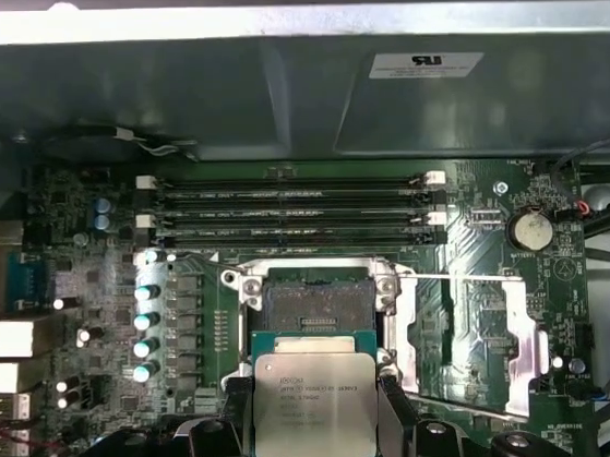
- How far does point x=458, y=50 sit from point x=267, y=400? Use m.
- 0.127 m
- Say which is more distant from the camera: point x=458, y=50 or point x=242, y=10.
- Point x=458, y=50
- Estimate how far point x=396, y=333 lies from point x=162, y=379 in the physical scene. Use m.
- 0.125 m
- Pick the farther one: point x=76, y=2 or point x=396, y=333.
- Point x=396, y=333
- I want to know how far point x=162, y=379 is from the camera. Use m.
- 0.227 m
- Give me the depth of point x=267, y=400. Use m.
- 0.152 m
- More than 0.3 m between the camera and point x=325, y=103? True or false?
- False
